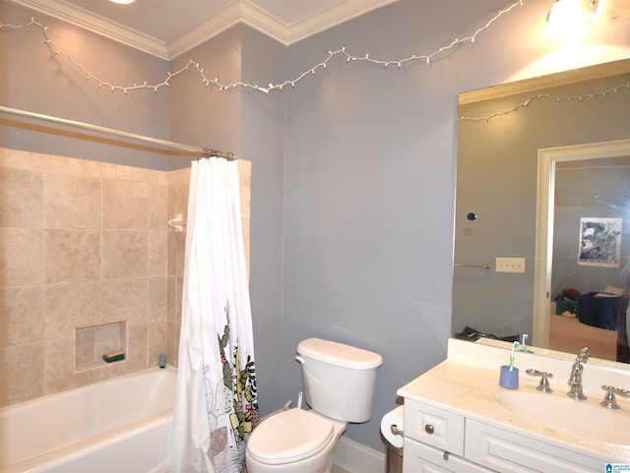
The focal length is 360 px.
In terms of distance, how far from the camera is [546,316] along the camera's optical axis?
156 cm

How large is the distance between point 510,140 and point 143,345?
8.42ft

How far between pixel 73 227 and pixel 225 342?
46.5 inches

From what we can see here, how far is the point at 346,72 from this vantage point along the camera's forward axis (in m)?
2.17

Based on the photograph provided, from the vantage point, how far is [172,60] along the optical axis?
8.82ft

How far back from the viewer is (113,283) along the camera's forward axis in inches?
93.2

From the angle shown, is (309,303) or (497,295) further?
(309,303)

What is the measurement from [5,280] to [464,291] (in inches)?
94.1

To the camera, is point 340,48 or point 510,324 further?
point 340,48

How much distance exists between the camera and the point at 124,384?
92.3 inches

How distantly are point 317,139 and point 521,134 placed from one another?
1.15m

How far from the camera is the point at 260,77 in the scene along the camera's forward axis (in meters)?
2.34

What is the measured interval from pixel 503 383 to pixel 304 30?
227 centimetres

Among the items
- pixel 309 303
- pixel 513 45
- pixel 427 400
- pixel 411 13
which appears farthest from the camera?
pixel 309 303

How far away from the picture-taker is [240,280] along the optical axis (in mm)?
1997

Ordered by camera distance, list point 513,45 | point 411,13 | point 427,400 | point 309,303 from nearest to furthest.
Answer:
point 427,400 → point 513,45 → point 411,13 → point 309,303

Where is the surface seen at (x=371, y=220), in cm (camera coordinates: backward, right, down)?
(-208, 33, -9)

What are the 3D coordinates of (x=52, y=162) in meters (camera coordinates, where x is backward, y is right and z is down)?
(-2.11, -1.53, -0.43)

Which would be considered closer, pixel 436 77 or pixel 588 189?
pixel 588 189

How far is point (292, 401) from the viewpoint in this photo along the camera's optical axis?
8.14 feet

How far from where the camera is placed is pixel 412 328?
1.93 metres

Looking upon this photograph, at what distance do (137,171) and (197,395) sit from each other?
1546 millimetres

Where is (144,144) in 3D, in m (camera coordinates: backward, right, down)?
(-2.56, -1.21, -0.65)
